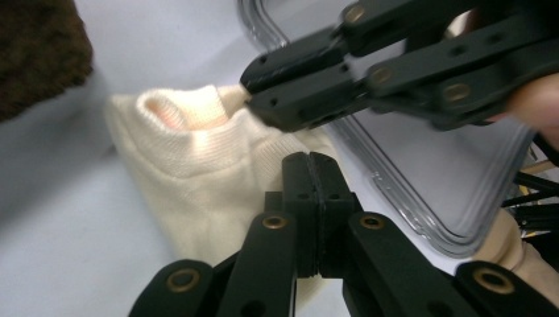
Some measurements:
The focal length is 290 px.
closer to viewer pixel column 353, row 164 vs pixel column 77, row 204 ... Pixel column 77, row 204
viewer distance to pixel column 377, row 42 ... 4.3 inches
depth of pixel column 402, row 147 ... 6.4 inches
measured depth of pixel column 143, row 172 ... 3.2 inches
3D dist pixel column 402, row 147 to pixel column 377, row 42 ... 2.9 inches
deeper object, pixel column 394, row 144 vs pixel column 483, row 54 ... Pixel column 394, row 144
